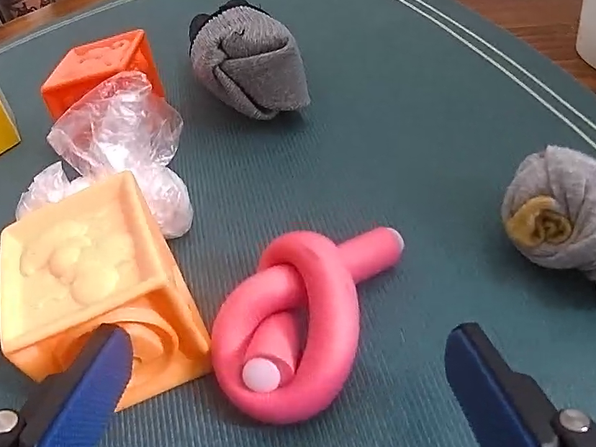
If the grey cloth ball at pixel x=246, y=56 tows the light orange cube at pixel x=86, y=261 behind it, which way is the pair heading in the image, right or left?
right

With a barrier placed midway between the knotted pink foam tube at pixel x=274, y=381 and the light orange cube at pixel x=86, y=261, which side of it in the image, left or right, would the arm reach to grab the light orange cube at pixel x=86, y=261?
left

